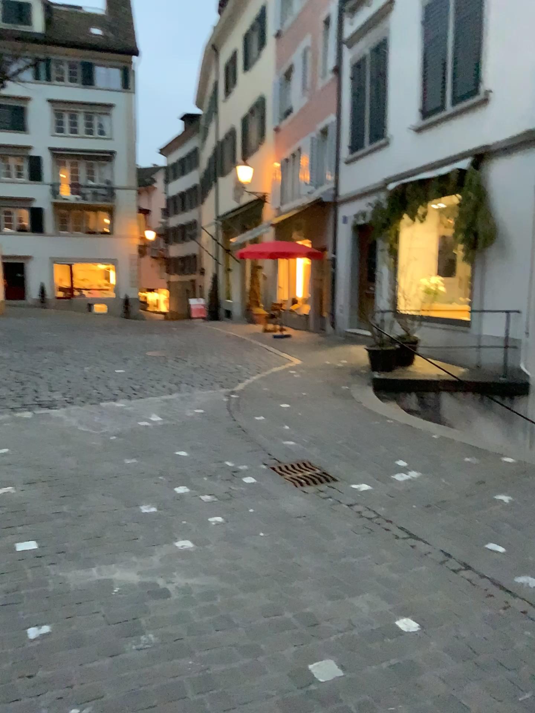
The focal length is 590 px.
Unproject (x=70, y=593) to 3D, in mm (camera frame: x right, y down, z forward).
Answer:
(-858, 1068, 2574)

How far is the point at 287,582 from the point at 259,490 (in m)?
1.27

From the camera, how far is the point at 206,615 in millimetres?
2432

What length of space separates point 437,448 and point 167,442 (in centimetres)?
223

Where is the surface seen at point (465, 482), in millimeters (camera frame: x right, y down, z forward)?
(1370, 918, 4062)

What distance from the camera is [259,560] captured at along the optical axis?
116 inches

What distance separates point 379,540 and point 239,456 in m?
1.69

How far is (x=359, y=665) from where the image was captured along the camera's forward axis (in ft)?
7.02

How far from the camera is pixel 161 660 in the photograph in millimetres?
2141

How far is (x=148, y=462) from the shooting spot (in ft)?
14.7

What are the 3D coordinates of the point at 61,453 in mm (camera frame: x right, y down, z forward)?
(-1575, 809, 4531)

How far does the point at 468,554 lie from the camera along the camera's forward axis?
120 inches

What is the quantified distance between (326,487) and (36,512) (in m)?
1.86

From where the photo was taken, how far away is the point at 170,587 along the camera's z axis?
264cm

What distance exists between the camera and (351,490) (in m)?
4.00

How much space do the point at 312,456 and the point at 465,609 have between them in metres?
2.23

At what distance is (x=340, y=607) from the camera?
2525 millimetres
